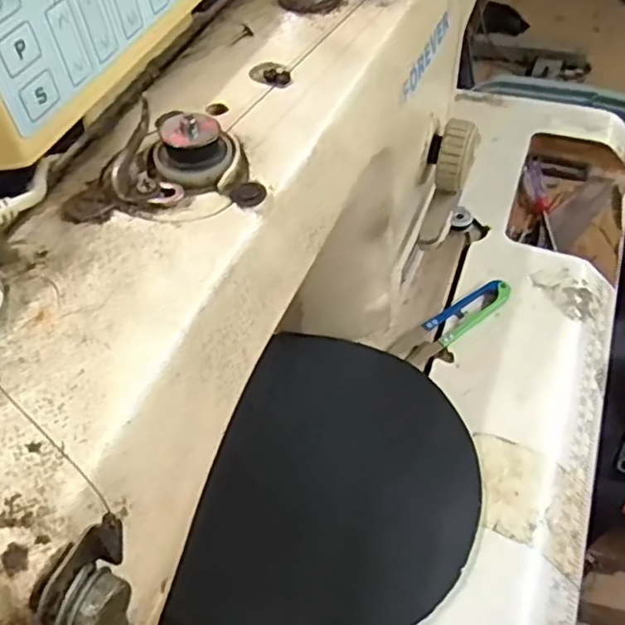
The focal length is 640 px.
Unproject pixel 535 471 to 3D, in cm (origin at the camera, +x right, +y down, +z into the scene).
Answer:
(13.5, 9.6, 38.4)

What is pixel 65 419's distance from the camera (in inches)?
6.41

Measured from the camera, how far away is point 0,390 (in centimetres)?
16.5

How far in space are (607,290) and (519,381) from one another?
0.12 metres

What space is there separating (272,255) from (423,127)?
0.20 metres

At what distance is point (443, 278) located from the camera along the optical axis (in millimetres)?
484

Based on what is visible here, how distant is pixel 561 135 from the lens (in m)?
0.57

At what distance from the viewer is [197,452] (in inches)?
7.86

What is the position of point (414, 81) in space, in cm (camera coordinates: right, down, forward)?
(5.2, -11.8, 32.5)

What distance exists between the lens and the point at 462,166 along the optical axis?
1.273 feet

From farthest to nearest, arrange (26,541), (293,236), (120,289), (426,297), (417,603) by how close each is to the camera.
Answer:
(426,297) > (417,603) > (293,236) > (120,289) > (26,541)

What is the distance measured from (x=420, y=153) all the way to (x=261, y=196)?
202mm

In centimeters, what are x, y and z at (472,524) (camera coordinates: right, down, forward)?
(9.1, 12.0, 35.8)

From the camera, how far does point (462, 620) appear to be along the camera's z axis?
330 millimetres

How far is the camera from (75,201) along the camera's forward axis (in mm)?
209

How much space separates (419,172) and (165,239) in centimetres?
23.7

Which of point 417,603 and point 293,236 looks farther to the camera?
point 417,603

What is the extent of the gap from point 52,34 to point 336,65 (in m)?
0.12

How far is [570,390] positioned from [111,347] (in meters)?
0.34

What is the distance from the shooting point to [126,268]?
192 mm

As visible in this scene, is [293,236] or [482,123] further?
[482,123]

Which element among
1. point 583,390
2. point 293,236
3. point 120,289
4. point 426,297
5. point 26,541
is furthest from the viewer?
point 426,297

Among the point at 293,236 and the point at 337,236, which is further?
the point at 337,236
